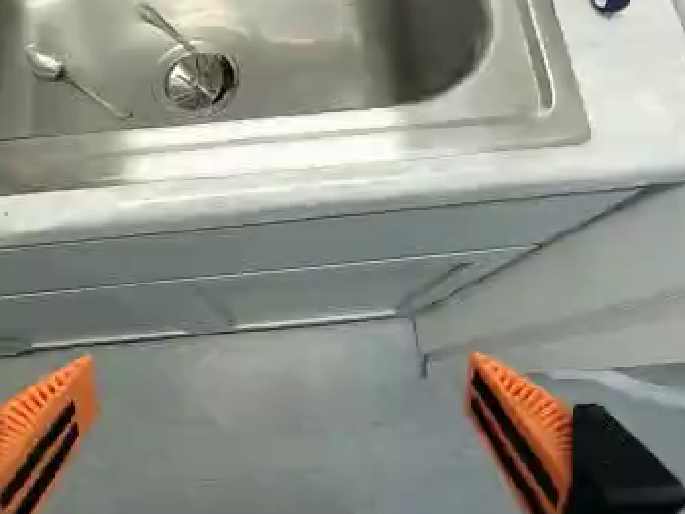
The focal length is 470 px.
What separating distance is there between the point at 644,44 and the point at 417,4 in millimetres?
222

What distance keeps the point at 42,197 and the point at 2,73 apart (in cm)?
34.6

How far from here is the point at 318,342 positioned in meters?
1.180

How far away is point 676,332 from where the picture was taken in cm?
42.9

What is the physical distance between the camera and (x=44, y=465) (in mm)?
131

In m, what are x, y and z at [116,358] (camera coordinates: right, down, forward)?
(-0.562, 0.251, 1.102)

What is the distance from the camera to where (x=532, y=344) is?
25.91 inches

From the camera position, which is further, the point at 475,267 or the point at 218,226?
the point at 475,267

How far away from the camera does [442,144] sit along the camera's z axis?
34.6 cm

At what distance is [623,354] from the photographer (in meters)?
0.494

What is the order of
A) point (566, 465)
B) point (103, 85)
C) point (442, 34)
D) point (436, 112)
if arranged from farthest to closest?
point (103, 85)
point (442, 34)
point (436, 112)
point (566, 465)

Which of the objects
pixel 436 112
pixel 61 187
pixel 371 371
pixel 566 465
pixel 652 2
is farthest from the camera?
pixel 371 371

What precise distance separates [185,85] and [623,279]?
0.536 meters

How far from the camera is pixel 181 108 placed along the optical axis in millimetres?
579

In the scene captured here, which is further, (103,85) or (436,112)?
(103,85)

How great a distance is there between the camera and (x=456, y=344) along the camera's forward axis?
3.141ft

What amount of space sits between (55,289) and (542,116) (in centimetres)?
47.7

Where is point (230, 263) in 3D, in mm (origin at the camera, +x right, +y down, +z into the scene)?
(-112, 6, 454)

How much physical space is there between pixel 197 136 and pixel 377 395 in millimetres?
959

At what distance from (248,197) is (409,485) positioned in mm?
1009

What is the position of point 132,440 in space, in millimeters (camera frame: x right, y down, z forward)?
(-502, 439, 1063)

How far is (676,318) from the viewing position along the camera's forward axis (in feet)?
1.403

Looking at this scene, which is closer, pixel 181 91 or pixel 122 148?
pixel 122 148
